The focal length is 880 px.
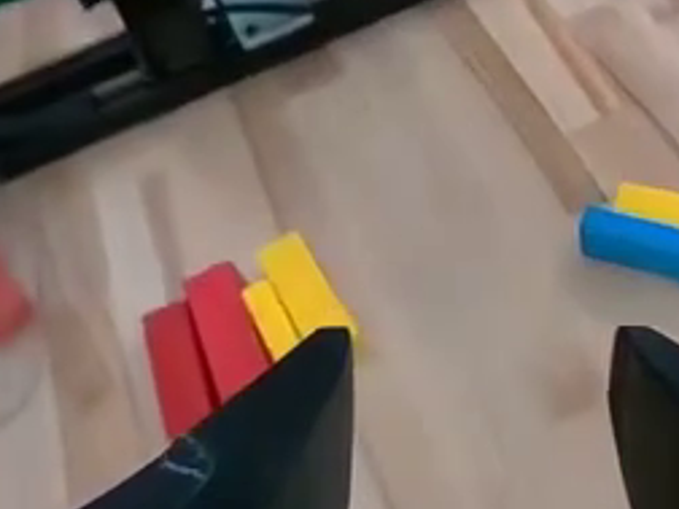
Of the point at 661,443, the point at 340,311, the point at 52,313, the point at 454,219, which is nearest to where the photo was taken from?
the point at 661,443

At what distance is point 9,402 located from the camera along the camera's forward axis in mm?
480

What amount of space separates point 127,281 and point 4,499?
12.8 centimetres

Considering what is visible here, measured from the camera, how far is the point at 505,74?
517 mm

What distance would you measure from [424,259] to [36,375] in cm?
21.6

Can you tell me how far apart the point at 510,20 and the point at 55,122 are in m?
0.295

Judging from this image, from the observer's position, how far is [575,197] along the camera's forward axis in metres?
0.454

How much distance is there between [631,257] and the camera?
41.3 cm

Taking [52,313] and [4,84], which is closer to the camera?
[52,313]

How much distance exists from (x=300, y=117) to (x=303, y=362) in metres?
0.459

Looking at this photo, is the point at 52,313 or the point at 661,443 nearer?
the point at 661,443

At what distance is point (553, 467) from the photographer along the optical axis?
0.380 m

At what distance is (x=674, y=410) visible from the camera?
8.4 cm

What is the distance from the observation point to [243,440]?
7.6 centimetres

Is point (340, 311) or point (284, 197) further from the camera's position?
point (284, 197)

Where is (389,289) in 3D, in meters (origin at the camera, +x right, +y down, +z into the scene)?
(0.027, 0.018, 0.455)

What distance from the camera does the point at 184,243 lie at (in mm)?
510

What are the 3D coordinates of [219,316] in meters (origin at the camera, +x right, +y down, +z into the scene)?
(-0.059, 0.031, 0.455)

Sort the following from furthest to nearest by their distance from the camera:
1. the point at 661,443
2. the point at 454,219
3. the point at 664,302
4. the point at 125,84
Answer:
the point at 125,84 > the point at 454,219 > the point at 664,302 > the point at 661,443

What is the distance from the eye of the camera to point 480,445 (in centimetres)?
39.5

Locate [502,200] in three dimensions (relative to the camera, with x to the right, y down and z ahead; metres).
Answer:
(0.089, -0.029, 0.466)

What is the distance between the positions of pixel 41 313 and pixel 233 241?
115 millimetres

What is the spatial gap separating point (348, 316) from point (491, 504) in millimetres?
113
